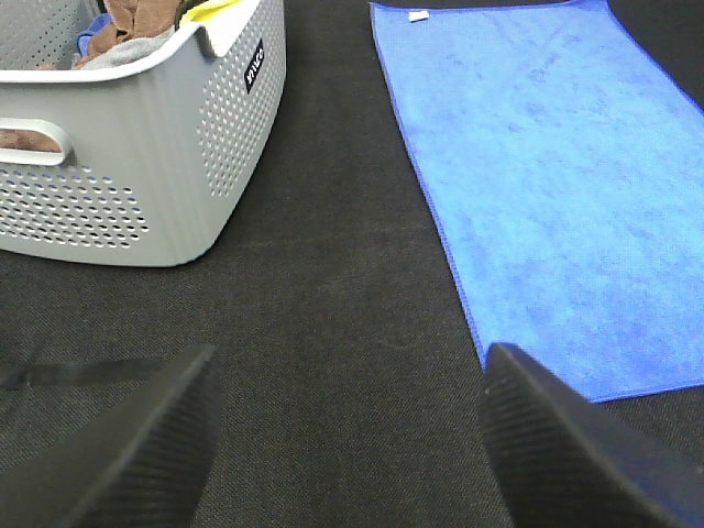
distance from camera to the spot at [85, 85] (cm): 30.7
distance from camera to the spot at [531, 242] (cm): 47.6
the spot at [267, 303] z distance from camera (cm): 42.9
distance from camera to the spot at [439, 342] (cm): 40.9
